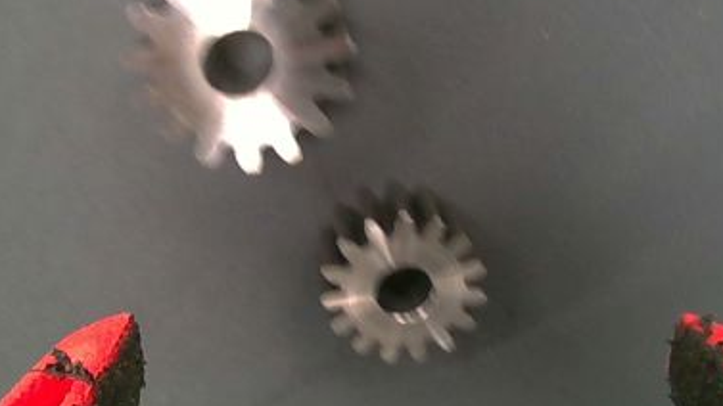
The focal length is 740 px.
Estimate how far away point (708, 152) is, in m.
0.198
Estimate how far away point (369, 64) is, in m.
0.186
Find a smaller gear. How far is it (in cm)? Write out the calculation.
Position in the image: (401, 284)
Opposite edges: (392, 194), (412, 358)
Span in pixels = √((412 − 392)² + (358 − 194)²) = 165 px
Actual span ≈ 4.3 cm
Depth = focal length × actual span ÷ span in pixels = 740 × 4.3 ÷ 165 = 19.3 cm
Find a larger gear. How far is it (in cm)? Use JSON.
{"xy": [238, 60], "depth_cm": 16.7}
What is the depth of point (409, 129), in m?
0.193
